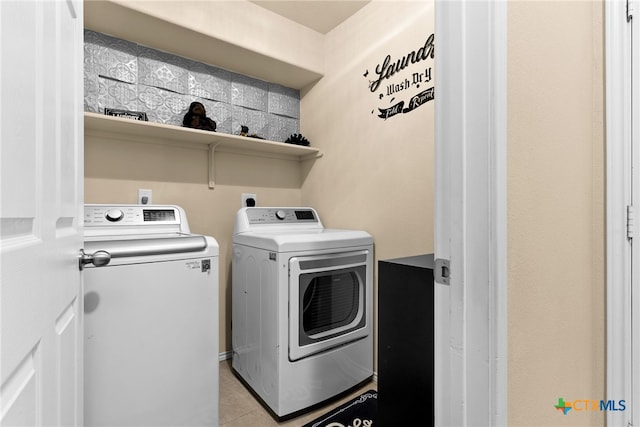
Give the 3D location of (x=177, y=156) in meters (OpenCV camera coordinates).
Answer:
(-1.01, -0.40, 2.19)

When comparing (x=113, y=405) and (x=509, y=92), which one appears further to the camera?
(x=113, y=405)

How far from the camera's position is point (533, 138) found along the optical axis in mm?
769

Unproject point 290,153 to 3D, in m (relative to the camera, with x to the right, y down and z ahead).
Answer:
(-0.25, -0.51, 2.62)

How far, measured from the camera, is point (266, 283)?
1766 mm

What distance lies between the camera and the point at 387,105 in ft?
6.79

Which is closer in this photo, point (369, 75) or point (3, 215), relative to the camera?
point (3, 215)

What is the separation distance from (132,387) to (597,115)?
76.2 inches

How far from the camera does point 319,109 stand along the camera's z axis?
2.59 m

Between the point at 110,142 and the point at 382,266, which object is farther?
the point at 110,142

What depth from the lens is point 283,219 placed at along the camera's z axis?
2320mm

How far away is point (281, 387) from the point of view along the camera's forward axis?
1.66 m

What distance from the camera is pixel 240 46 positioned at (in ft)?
6.82

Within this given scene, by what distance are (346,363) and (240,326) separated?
0.74m

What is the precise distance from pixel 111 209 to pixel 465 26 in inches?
70.6

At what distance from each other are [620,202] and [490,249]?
0.69 m

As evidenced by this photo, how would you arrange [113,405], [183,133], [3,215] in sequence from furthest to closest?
[183,133]
[113,405]
[3,215]

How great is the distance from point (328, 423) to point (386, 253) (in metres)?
1.02

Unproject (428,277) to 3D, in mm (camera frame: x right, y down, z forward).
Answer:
(372, 219, 1060)

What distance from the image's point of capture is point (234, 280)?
2.18m

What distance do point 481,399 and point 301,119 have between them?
2.53 meters

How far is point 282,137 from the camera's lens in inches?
106

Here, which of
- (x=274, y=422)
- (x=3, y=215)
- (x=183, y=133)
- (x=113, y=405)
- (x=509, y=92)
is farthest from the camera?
(x=183, y=133)
